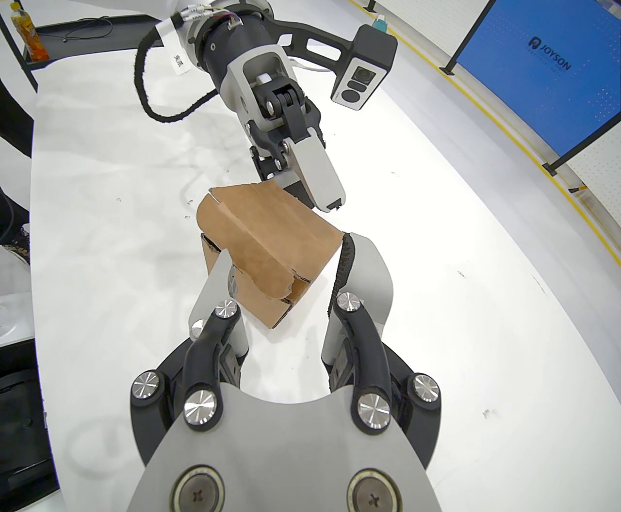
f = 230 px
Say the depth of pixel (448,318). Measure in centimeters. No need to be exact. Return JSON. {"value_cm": 27}
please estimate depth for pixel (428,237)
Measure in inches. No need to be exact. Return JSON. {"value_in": 13}
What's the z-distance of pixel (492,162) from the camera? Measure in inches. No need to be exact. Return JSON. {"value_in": 65}
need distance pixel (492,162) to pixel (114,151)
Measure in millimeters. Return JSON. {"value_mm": 2198}
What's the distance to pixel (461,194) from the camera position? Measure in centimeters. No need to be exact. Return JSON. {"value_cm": 38}
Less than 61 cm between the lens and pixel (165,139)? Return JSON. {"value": true}
